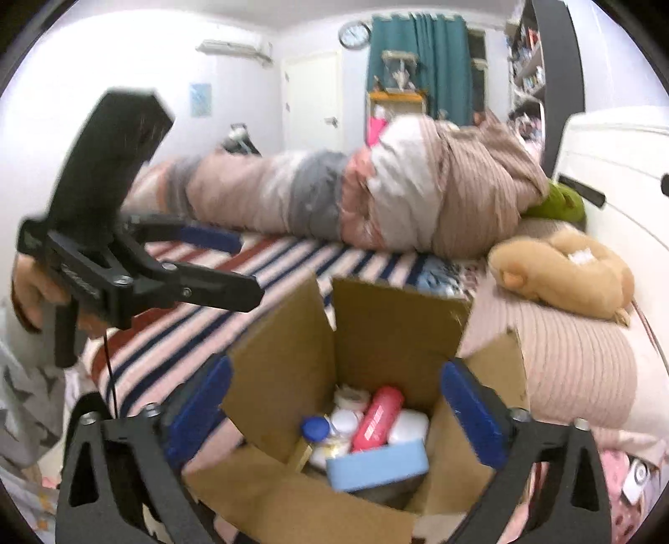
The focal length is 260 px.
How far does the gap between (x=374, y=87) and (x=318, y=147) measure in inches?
45.55

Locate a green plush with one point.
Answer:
[560, 201]

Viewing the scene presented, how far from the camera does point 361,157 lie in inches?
24.82

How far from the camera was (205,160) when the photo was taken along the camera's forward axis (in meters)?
0.761

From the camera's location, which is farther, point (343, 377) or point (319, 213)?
point (319, 213)

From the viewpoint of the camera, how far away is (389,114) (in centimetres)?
226.4

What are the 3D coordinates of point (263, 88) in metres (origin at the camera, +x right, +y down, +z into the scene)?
(-0.942, -2.613, 2.568)

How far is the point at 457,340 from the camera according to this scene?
20.9cm

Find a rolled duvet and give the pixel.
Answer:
[335,201]

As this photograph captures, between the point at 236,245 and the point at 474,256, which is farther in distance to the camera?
the point at 474,256

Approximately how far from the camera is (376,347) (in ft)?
0.844

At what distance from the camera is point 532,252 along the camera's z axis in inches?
13.35

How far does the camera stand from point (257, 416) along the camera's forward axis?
181mm

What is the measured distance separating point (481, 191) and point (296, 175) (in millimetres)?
477

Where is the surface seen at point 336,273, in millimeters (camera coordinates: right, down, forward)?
(5, -29, 597)

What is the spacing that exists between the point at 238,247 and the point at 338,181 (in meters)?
0.476

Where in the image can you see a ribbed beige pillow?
[577,364]

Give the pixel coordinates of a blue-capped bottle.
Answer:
(315,429)

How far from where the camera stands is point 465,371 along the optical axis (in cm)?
9.3

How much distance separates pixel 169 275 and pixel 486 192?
57.9 centimetres

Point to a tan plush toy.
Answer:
(565,272)

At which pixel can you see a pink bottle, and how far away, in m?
[376, 419], 0.251 m

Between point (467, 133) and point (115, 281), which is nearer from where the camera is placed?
point (115, 281)
